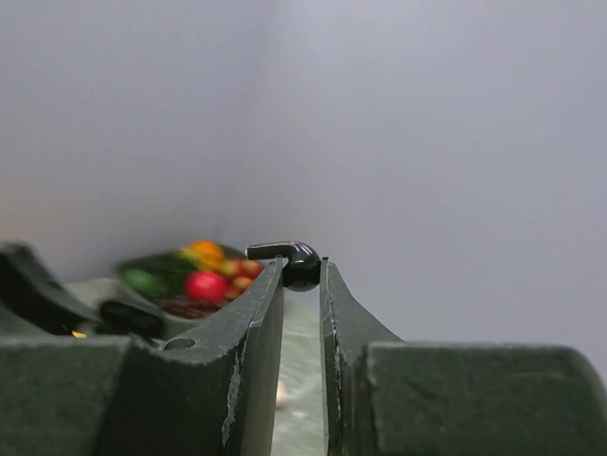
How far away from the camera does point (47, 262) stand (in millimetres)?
780

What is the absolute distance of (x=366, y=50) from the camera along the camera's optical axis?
0.795 meters

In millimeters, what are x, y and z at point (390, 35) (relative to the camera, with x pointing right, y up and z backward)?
(170, 376, -760)

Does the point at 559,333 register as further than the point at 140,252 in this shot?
No

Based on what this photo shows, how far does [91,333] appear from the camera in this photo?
273 millimetres

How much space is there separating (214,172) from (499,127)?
2.184ft

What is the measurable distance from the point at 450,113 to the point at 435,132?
1.69 inches

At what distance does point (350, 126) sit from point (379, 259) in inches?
11.46

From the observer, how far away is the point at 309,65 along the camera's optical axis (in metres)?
0.885

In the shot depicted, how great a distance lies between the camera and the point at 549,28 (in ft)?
1.968

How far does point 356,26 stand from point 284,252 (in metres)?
0.783

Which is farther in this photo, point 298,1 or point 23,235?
point 298,1

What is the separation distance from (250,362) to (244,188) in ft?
3.295

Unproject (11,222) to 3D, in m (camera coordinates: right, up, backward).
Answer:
(-0.513, 0.009, -0.703)

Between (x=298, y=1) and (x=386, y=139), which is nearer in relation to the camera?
(x=386, y=139)

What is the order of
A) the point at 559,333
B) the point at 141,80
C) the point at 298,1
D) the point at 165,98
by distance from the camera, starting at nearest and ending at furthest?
the point at 559,333, the point at 141,80, the point at 165,98, the point at 298,1

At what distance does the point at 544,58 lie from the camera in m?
0.610

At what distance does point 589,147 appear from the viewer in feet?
1.938

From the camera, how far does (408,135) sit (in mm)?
767

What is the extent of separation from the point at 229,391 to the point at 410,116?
0.773m

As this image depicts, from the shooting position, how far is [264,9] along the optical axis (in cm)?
92.1

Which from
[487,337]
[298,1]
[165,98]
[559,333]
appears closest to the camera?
[559,333]

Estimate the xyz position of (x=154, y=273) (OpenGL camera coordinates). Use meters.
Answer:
(-0.321, -0.097, -0.859)
